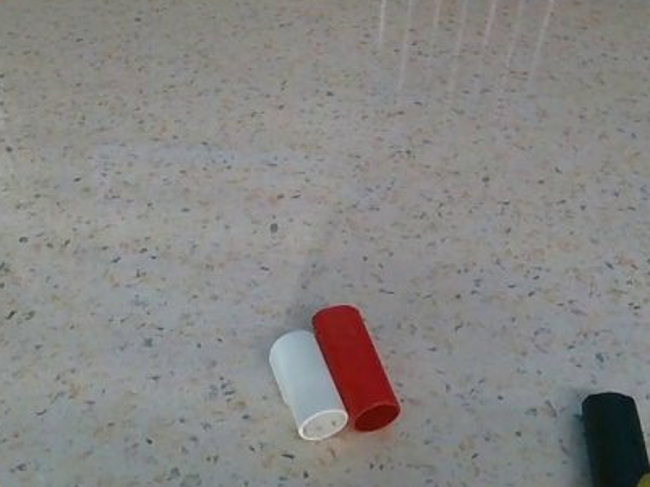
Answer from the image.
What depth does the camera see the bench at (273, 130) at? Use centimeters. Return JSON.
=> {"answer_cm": 30.2}
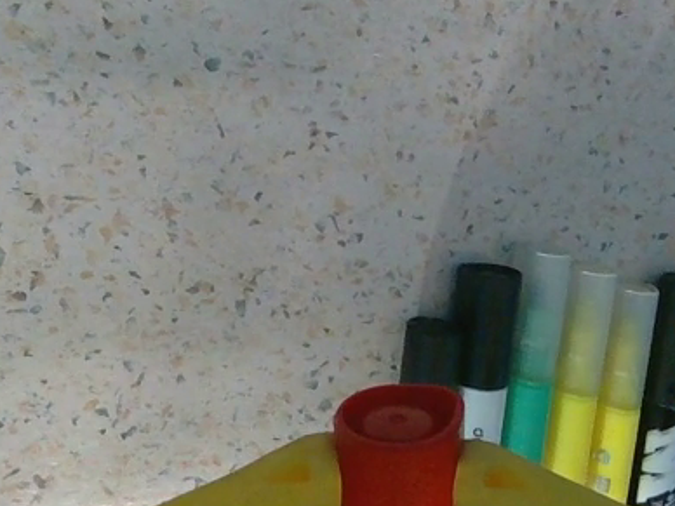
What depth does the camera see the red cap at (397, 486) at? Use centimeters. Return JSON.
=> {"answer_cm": 8.1}
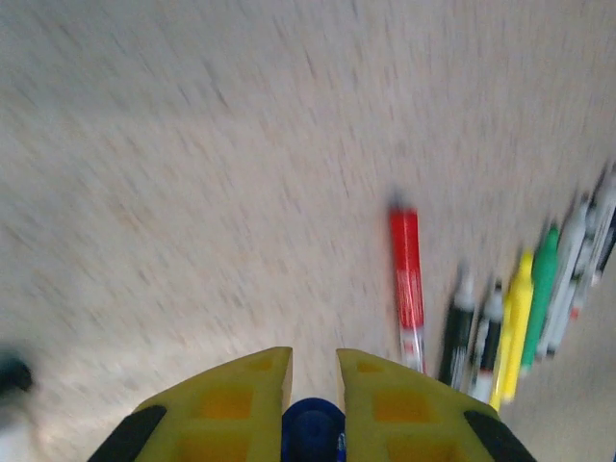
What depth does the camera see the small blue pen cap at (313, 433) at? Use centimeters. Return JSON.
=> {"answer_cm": 7.6}
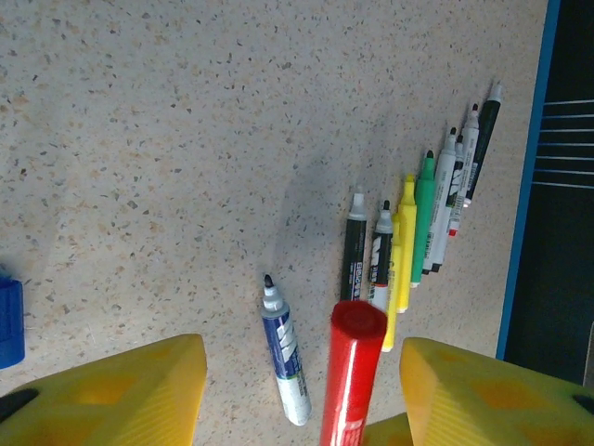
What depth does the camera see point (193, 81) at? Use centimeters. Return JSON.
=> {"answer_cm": 18.3}
